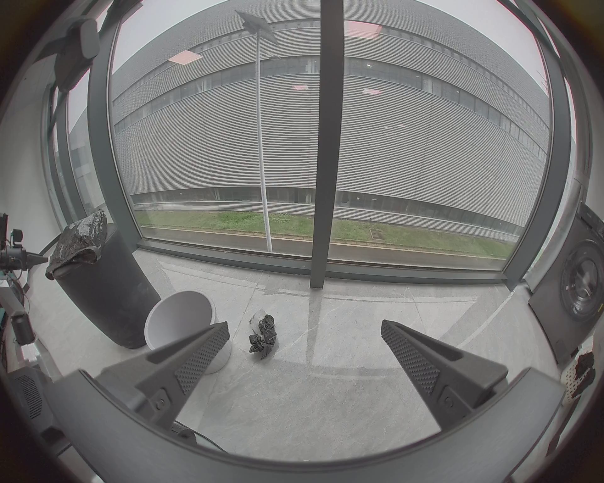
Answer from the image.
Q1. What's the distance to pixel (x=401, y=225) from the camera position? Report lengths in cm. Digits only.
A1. 72.5

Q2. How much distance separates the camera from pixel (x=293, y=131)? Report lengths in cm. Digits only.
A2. 56.3

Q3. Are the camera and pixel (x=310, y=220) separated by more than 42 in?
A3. No.

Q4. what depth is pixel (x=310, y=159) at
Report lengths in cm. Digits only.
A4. 61.9

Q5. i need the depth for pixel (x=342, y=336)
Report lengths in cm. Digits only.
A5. 57.1

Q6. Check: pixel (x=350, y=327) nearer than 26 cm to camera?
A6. No.

